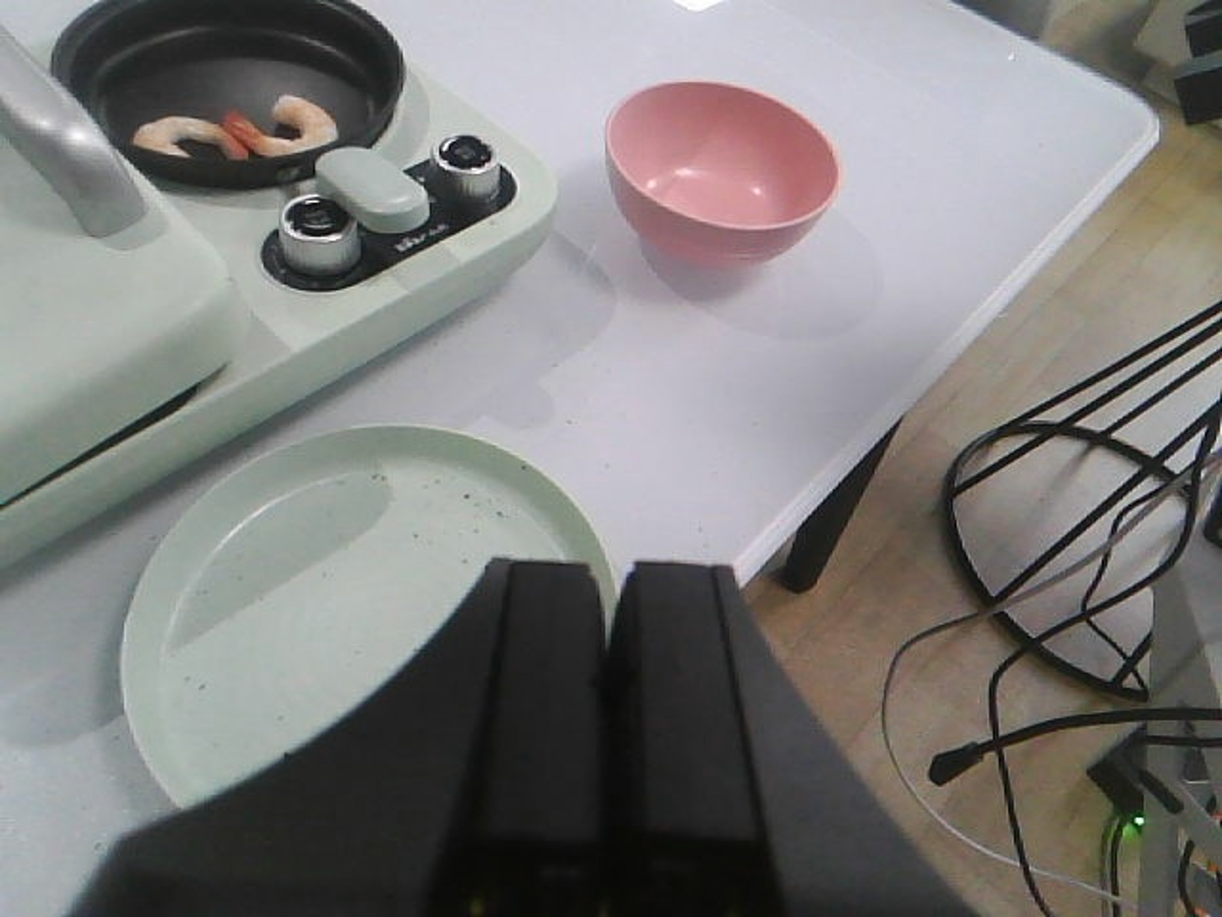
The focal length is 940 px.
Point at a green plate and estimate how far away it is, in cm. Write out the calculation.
Pixel: (327, 574)
Edge pixels: (121, 680), (548, 480)
Apparent size = √((548 − 121)² + (680 − 480)²) = 472 px
Physical size ≈ 18.0 cm
Depth = focal length × physical size ÷ apparent size = 940 × 18.0 ÷ 472 = 35.8 cm
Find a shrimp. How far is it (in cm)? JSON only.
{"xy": [224, 140], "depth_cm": 46.8}
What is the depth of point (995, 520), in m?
1.667
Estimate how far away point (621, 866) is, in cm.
7.4
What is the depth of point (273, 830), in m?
0.064
